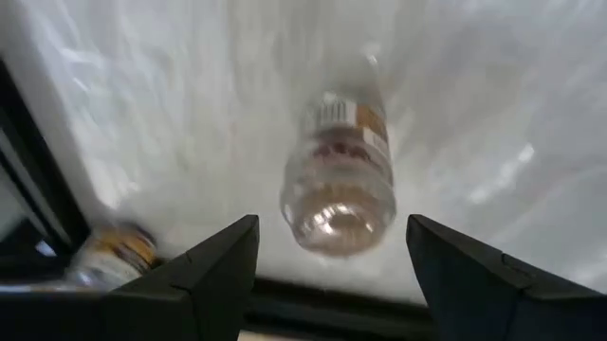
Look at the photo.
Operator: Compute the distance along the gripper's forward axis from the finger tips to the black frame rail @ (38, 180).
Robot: 0.070 m
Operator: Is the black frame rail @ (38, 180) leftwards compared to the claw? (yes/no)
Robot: yes
